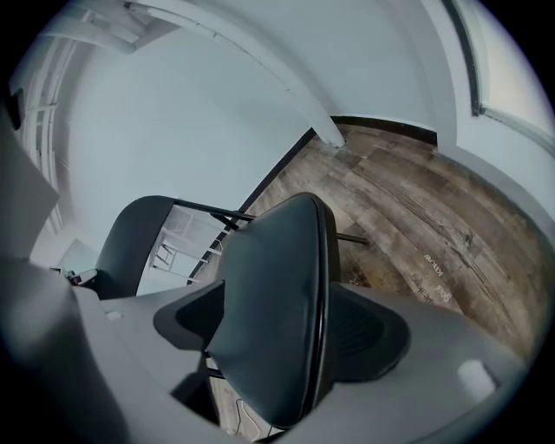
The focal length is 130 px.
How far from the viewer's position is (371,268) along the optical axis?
1.331ft

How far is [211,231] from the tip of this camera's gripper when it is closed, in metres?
1.761

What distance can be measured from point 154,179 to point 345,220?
1778 mm

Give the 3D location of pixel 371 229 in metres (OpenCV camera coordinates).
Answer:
(0.400, 0.036, 0.466)

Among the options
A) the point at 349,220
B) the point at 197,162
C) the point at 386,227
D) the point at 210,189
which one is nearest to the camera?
the point at 386,227

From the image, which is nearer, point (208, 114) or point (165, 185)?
point (208, 114)

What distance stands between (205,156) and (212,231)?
0.962 metres

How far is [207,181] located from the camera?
4.141 feet

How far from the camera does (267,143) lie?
1142mm

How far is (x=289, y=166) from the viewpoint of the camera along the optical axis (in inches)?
48.73

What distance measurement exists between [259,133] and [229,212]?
3.424 feet

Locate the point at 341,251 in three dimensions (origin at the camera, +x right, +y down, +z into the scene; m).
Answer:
(0.293, 0.137, 0.529)

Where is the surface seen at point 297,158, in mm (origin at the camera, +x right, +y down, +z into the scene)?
(229, -604, 1185)

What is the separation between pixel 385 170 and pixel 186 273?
302.4 cm

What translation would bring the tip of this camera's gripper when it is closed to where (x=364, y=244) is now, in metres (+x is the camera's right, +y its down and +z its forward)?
(0.372, 0.045, 0.356)

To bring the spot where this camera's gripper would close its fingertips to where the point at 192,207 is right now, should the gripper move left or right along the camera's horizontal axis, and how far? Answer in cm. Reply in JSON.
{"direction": "left", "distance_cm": 24.6}

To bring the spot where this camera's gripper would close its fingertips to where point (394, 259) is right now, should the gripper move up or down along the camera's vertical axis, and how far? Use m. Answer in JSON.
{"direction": "down", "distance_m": 0.085}

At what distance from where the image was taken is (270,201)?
1196 mm

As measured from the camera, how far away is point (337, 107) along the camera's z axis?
0.749m

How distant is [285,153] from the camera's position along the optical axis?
1226mm

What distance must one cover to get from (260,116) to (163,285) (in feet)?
9.538

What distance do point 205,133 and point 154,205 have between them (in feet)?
3.295

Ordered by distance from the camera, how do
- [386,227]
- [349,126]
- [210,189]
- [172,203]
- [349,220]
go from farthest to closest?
[210,189], [349,126], [349,220], [386,227], [172,203]

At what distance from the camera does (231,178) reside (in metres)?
1.293

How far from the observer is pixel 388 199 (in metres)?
0.452

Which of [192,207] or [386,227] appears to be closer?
[192,207]

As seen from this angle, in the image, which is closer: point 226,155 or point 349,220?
point 349,220
